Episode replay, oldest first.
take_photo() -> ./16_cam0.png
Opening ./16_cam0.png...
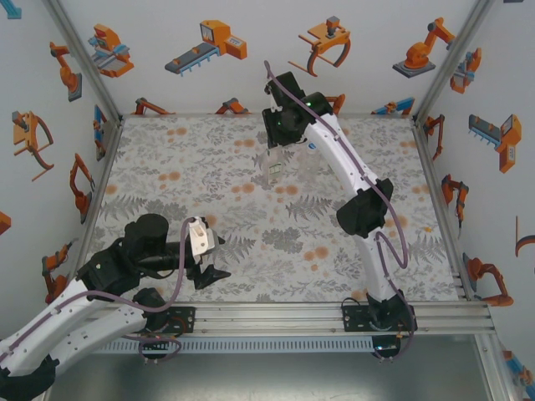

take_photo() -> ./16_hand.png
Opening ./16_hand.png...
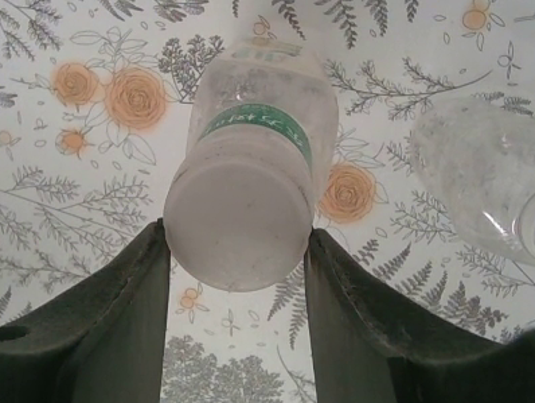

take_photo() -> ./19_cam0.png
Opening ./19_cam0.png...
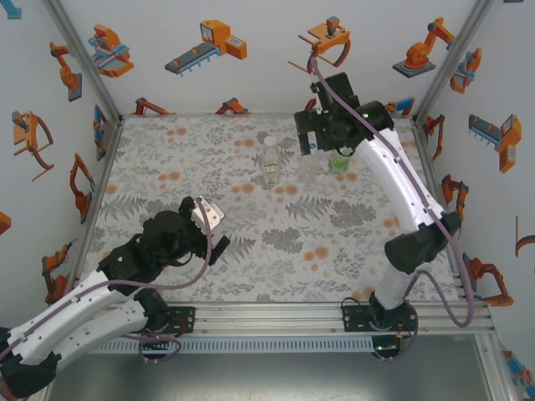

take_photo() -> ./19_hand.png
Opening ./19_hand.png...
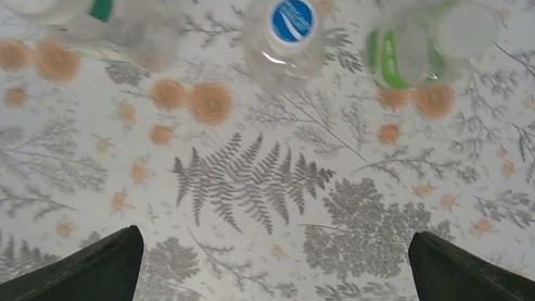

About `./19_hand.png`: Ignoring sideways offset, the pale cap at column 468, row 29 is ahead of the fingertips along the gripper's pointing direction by 15 centimeters.
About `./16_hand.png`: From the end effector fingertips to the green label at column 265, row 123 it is 4 centimeters.
